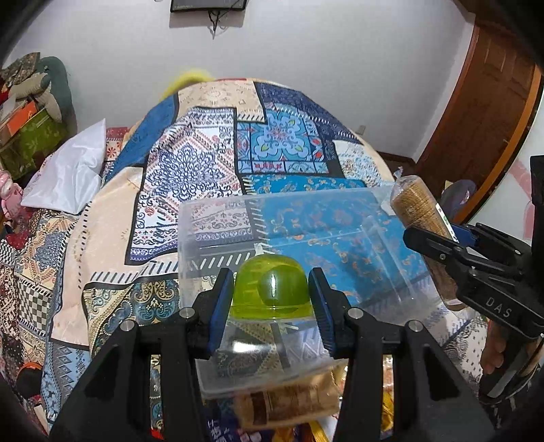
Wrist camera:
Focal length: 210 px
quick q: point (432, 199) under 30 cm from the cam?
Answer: Yes.
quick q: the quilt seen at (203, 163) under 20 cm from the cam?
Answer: No.
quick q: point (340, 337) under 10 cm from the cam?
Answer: Yes.
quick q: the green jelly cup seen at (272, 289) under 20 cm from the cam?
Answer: Yes.
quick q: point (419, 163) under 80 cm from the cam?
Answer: No.
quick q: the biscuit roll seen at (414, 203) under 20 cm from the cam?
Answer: Yes.
